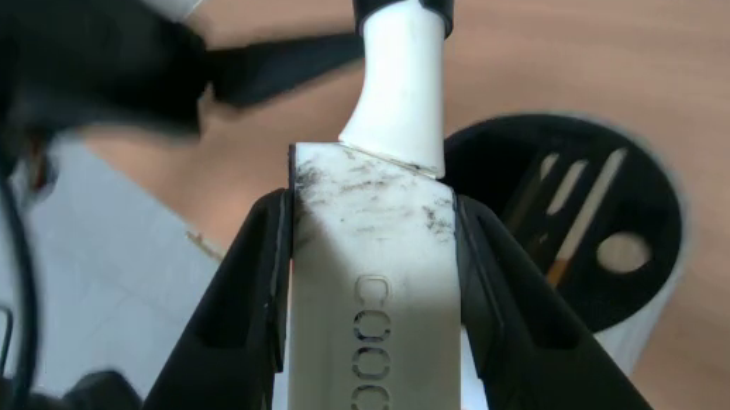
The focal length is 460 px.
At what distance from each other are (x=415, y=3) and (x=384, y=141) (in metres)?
0.042

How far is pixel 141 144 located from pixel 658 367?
785mm

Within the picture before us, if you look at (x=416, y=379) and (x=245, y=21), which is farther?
(x=245, y=21)

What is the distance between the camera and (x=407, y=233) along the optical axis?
12.4 cm

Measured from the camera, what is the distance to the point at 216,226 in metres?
0.604

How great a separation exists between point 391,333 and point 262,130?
610 mm

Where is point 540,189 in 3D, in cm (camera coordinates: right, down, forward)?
(9.1, -0.8, 24.6)

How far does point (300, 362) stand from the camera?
0.112 m

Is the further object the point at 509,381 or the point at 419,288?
the point at 419,288

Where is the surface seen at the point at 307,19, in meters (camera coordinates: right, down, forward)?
(-0.104, -0.333, 0.836)

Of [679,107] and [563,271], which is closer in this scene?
[563,271]

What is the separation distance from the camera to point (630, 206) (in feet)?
0.736

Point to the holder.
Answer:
(571, 228)

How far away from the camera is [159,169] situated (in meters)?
0.729

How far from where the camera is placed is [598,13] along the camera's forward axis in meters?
0.594

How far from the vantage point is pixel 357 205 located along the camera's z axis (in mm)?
124

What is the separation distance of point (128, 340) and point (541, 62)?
4.024 feet

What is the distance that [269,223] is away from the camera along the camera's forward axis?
0.114m
